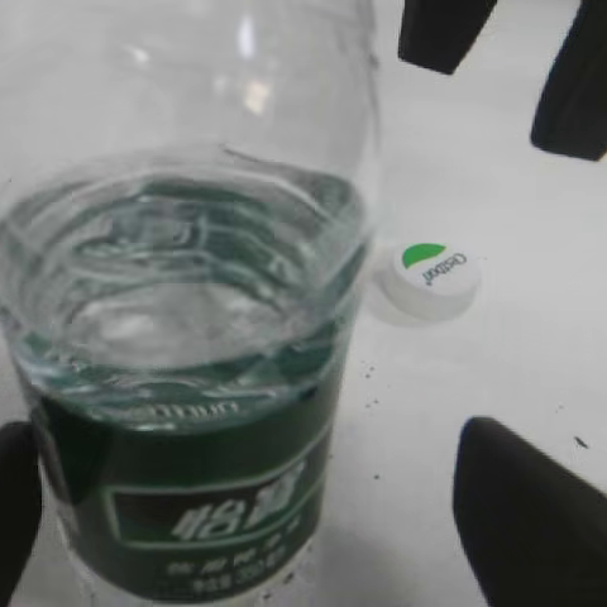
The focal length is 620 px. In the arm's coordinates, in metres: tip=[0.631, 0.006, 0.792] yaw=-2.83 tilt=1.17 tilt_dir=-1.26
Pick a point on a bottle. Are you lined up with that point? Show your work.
Bottle: at (171, 154)
Where the gripper would land, going straight down: (244, 567)
Error right in the picture ≈ -0.034 m
Error up in the picture ≈ 0.197 m
Picture right, in the arm's axes = (cos(yaw), sin(yaw)) = (cos(-2.83), sin(-2.83)) = (-0.952, -0.307)
Picture up, in the arm's axes = (-sin(yaw), cos(yaw)) = (0.307, -0.952)
Move = error right × picture right + error up × picture up = -0.034 × (-0.952, -0.307) + 0.197 × (0.307, -0.952) = (0.093, -0.177) m
Target = tip + move = (0.631, 0.006) + (0.093, -0.177) = (0.724, -0.171) m
Length of the move = √(0.093² + (-0.177)²) = 0.200 m
Lined up (within 0.02 m)? 0.200 ≥ 0.02, so no
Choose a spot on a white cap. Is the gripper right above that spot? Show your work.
White cap: at (431, 281)
Where the gripper would land, going straight down: (244, 567)
Error right in the picture ≈ 0.065 m
Error up in the picture ≈ 0.094 m
Picture right, in the arm's axes = (cos(yaw), sin(yaw)) = (cos(-2.83), sin(-2.83)) = (-0.952, -0.307)
Picture up, in the arm's axes = (-sin(yaw), cos(yaw)) = (0.307, -0.952)
Move = error right × picture right + error up × picture up = 0.065 × (-0.952, -0.307) + 0.094 × (0.307, -0.952) = (-0.033, -0.109) m
Target = tip + move = (0.631, 0.006) + (-0.033, -0.109) = (0.598, -0.103) m
Length of the move = √((-0.033)² + (-0.109)²) = 0.114 m
Lined up (within 0.02 m)? 0.114 ≥ 0.02, so no
